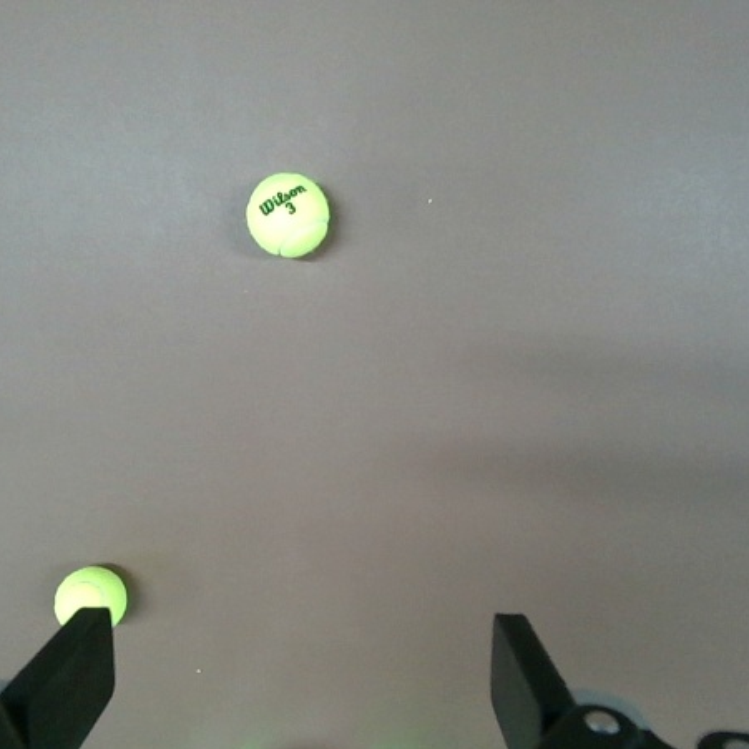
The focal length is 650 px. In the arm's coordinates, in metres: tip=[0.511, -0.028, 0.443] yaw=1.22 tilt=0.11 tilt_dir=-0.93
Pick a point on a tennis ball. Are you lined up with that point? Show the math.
Tennis ball: pixel (289, 215)
Going straight down, the gripper lands at: (362, 385)
Offset right in the image: about -0.055 m
Offset up in the image: about 0.148 m
Image right, in the arm's axes = (cos(yaw), sin(yaw)) = (cos(1.22), sin(1.22)) = (0.344, 0.939)
Image up, in the arm's axes = (-sin(yaw), cos(yaw)) = (-0.939, 0.344)
Move = offset right * image right + offset up * image up = -0.055 * (0.344, 0.939) + 0.148 * (-0.939, 0.344) = (-0.158, -0.001) m
Goal = tip + move = (0.511, -0.028) + (-0.158, -0.001) = (0.353, -0.029) m
Length of the move = sqrt((-0.158)^2 + (-0.001)^2) = 0.158 m
Lined up (within 0.02 m)? 0.158 >= 0.02, so no
